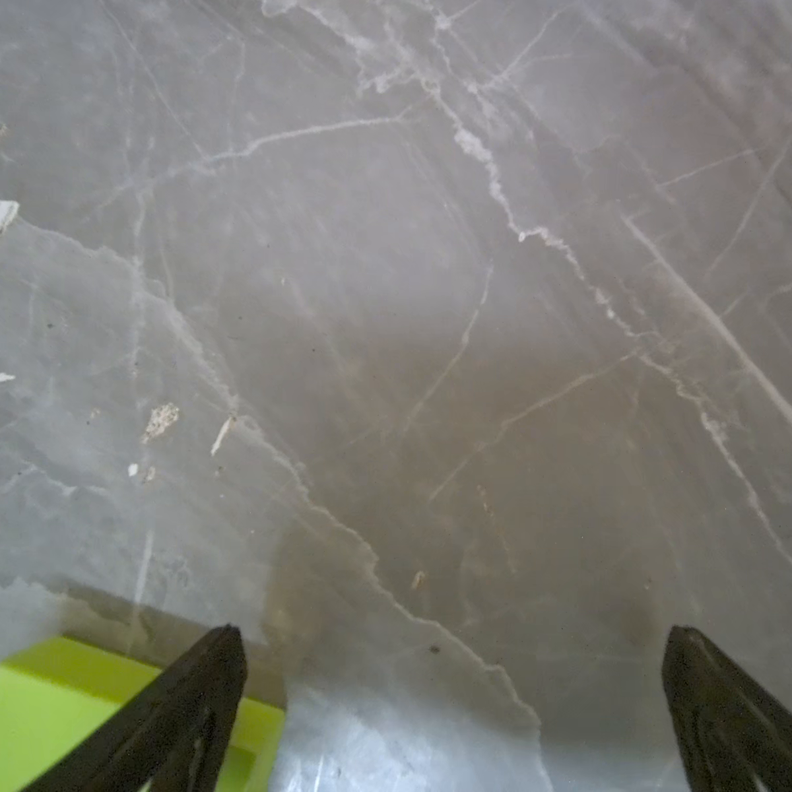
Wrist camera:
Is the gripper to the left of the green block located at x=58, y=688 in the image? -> No.
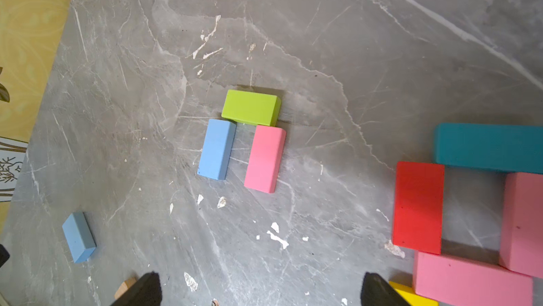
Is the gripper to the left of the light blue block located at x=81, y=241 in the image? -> No.
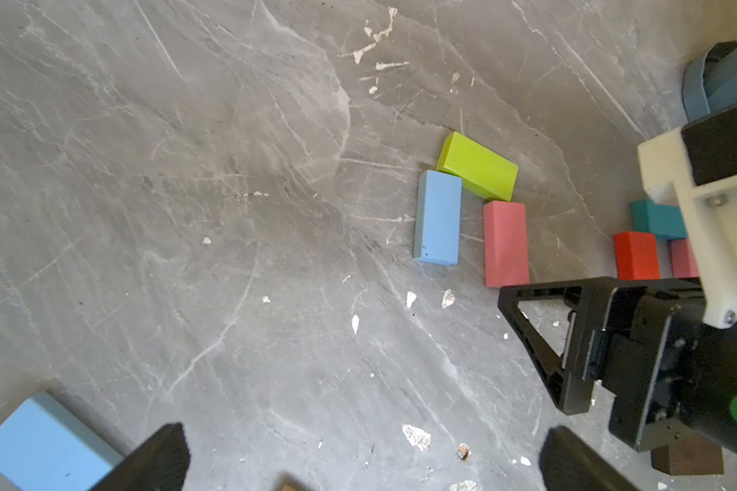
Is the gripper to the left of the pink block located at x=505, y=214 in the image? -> Yes.
